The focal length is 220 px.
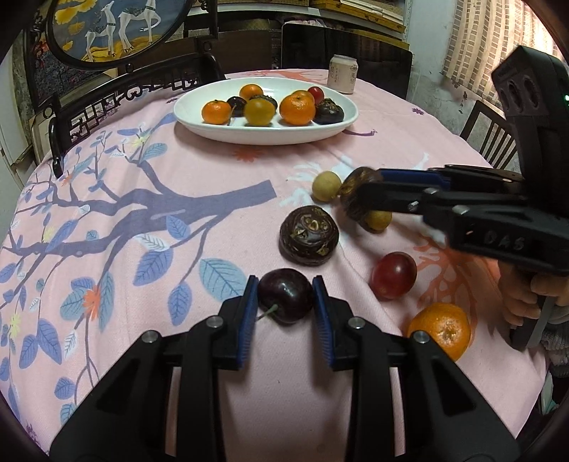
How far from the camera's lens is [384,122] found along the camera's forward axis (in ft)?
1.057

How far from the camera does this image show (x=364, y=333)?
0.070 m

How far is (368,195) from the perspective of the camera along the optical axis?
0.127m

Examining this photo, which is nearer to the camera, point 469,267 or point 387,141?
point 469,267

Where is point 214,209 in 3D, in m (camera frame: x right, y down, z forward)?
(-0.056, -0.013, 0.167)

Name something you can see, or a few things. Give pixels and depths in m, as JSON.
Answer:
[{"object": "dark red cherry", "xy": [285, 300], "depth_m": 0.104}, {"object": "orange", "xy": [440, 328], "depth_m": 0.083}, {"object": "white plate", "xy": [265, 137], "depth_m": 0.196}, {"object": "round dark wrinkled fruit", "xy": [308, 235], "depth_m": 0.134}, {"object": "red fruit", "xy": [394, 274], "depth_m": 0.115}]

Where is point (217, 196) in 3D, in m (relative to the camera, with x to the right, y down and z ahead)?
(-0.056, -0.025, 0.176)

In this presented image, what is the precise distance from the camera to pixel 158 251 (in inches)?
5.33

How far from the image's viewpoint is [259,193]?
182 millimetres

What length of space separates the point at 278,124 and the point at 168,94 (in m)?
0.303

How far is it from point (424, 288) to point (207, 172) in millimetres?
210

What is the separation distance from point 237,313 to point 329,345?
4.0 centimetres

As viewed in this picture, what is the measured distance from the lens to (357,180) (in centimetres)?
14.6

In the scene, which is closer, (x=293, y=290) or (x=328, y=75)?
(x=293, y=290)

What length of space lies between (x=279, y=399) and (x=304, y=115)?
10.91 inches

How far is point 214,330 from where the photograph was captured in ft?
0.236

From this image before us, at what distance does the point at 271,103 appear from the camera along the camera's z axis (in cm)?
26.5

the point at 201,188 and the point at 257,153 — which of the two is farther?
the point at 257,153
